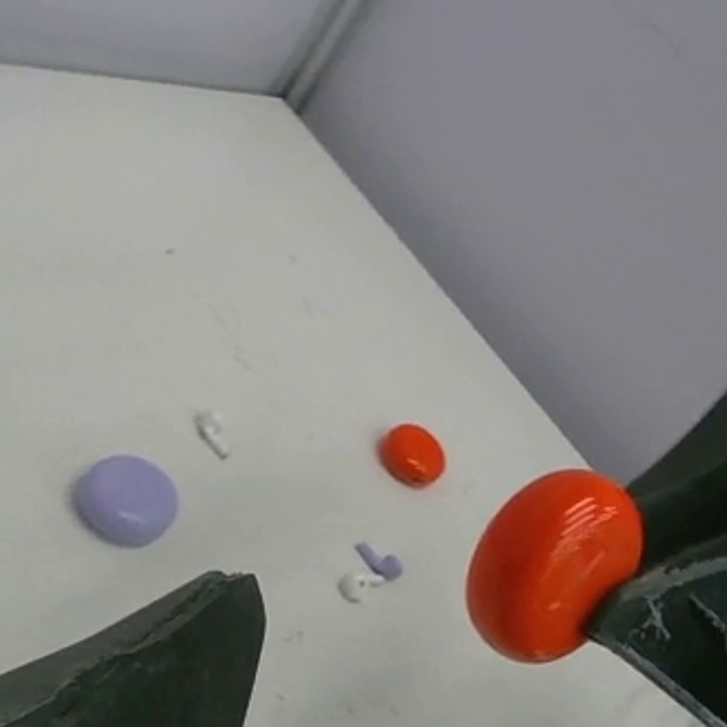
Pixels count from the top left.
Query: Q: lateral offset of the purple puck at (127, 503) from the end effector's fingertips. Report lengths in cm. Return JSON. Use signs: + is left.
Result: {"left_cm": 18.7}
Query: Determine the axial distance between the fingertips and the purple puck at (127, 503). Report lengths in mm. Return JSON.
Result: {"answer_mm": 193}
